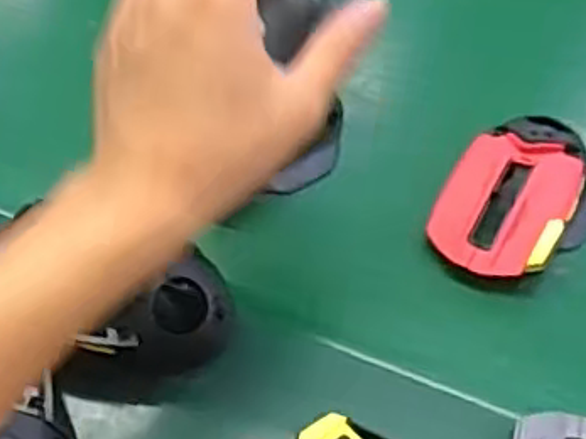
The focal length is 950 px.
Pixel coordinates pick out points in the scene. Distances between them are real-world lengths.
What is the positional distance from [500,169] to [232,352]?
165 mm

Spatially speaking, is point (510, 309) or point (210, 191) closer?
point (210, 191)

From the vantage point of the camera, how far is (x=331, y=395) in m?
0.465

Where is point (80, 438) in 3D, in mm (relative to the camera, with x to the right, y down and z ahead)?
(-97, 100, 429)

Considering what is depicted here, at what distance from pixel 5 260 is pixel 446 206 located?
26.0 centimetres

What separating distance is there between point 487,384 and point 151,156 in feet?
0.764

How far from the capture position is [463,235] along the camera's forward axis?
0.491 m

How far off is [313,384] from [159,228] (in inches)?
6.58

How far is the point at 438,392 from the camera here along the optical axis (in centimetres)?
46.4

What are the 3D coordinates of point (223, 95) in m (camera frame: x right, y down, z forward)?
(-0.024, -0.044, 0.335)

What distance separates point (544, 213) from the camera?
48.7cm

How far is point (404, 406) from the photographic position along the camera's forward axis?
1.512 feet

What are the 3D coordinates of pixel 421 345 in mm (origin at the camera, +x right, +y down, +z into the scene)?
(64, 64, 490)

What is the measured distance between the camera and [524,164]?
50.0 centimetres

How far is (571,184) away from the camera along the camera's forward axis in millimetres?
495

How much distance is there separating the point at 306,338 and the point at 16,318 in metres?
0.207

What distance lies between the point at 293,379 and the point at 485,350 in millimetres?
99

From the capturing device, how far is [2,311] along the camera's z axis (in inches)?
11.72

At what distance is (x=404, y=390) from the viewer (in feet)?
1.528
